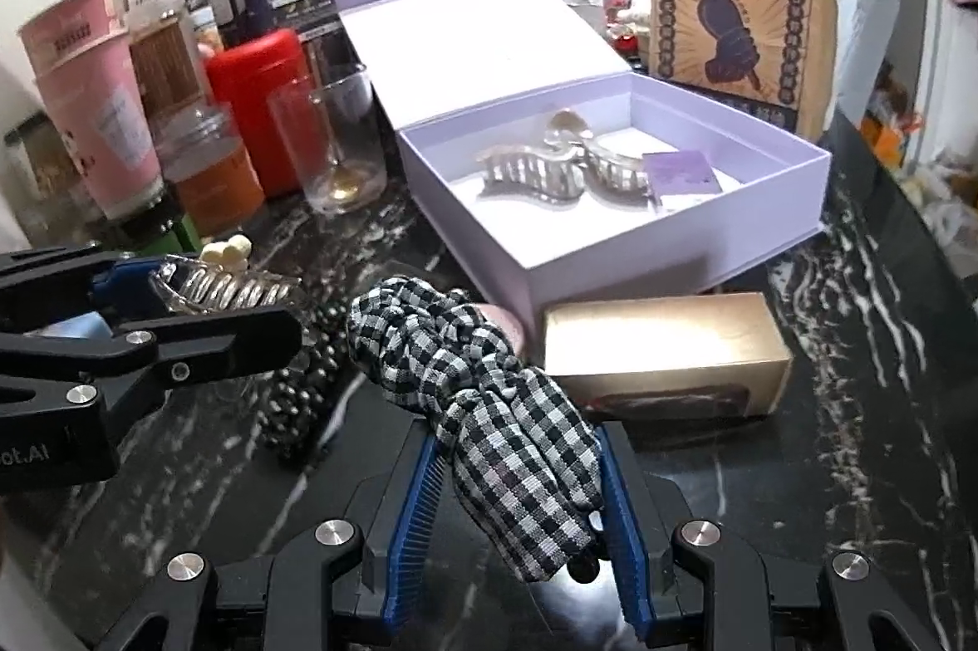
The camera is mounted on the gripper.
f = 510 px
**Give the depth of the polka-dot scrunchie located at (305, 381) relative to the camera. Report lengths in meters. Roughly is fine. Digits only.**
0.23

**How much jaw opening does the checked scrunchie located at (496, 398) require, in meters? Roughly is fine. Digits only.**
0.03

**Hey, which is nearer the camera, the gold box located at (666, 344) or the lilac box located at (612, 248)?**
gold box

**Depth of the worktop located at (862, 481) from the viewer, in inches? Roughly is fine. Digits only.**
7

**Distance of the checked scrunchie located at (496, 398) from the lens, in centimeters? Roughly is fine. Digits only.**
11

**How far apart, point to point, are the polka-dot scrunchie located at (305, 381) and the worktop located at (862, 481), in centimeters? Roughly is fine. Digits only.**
26

